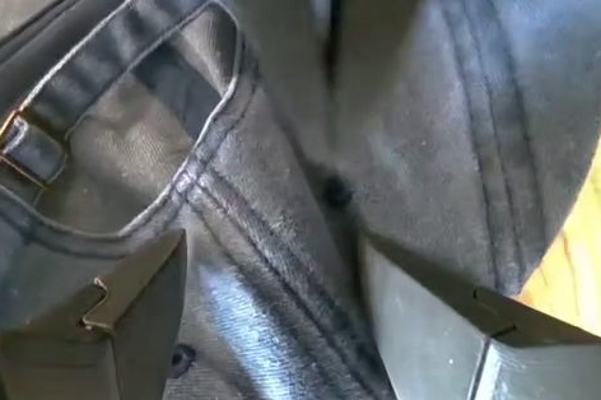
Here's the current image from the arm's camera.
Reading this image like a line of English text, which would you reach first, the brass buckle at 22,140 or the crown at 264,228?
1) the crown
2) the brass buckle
2)
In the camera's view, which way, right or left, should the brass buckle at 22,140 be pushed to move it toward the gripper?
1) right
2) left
1)
